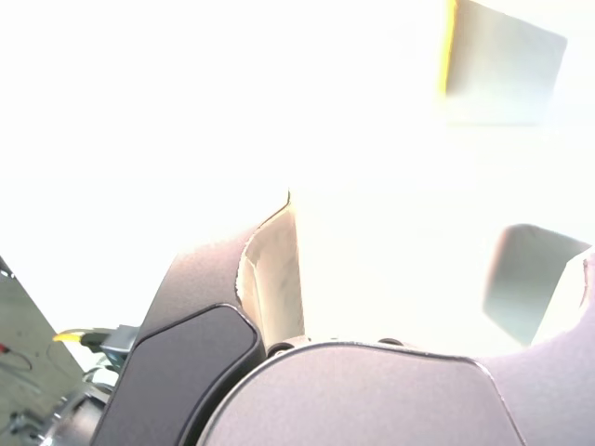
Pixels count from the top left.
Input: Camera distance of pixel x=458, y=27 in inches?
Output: approximately 6.3 inches
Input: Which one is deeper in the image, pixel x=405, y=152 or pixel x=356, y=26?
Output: pixel x=405, y=152
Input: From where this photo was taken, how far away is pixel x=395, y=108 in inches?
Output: approximately 7.3 inches
